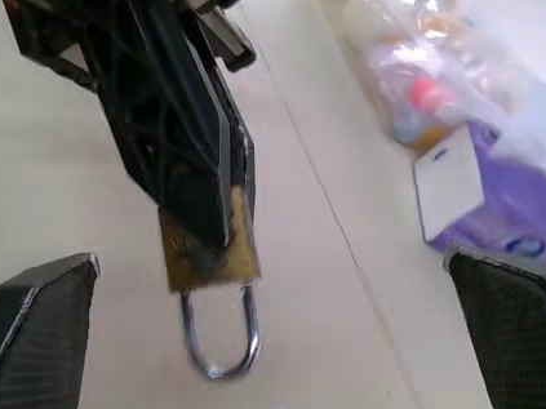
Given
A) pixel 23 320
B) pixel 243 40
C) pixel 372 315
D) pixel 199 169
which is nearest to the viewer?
pixel 23 320

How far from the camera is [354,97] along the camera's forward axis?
48.7cm

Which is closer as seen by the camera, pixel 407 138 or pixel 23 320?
pixel 23 320

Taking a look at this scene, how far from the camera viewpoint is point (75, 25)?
0.128m

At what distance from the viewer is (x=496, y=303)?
0.285ft

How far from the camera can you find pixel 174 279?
134mm

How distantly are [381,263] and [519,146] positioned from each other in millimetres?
147

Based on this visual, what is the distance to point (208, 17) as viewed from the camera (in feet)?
0.521

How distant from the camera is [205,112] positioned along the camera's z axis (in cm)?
12.4

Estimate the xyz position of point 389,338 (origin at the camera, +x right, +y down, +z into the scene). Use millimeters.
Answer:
(71, 83, 317)

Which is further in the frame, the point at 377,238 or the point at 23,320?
the point at 377,238

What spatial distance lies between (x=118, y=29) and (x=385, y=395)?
0.243 meters

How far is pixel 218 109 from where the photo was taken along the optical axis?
12.9 cm

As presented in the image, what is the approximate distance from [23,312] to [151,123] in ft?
0.223

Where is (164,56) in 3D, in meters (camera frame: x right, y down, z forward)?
(-0.026, -0.035, 0.122)

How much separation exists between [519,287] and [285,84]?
377 mm

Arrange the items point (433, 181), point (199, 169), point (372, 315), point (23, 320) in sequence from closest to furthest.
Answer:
1. point (23, 320)
2. point (199, 169)
3. point (372, 315)
4. point (433, 181)

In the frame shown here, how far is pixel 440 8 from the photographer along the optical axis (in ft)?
1.876

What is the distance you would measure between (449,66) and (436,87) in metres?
0.052

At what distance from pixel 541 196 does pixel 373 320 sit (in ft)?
0.605

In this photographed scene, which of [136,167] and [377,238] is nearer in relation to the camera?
[136,167]

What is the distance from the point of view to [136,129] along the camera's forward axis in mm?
125

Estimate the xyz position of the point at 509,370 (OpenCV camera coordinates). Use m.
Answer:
(0.038, 0.027, 0.084)
